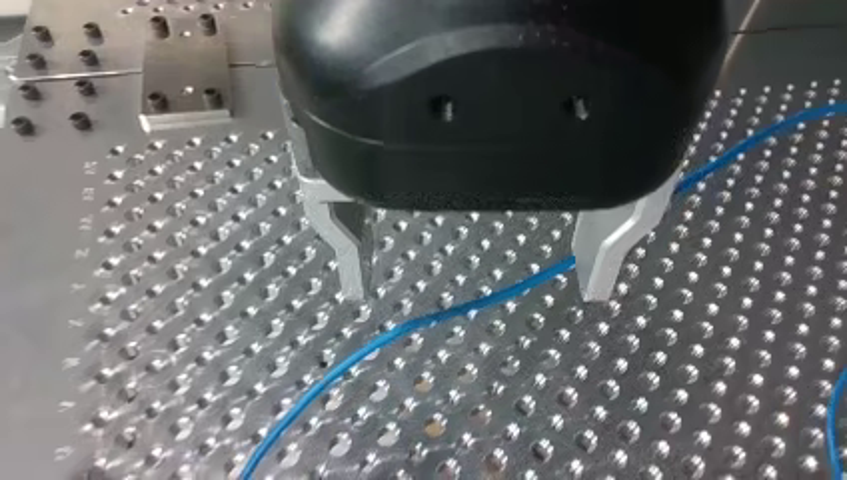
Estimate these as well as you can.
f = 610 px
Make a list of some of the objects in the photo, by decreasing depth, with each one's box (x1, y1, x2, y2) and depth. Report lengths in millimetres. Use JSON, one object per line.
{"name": "metal block", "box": [14, 0, 274, 80], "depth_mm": 388}
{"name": "metal block", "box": [140, 14, 232, 132], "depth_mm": 371}

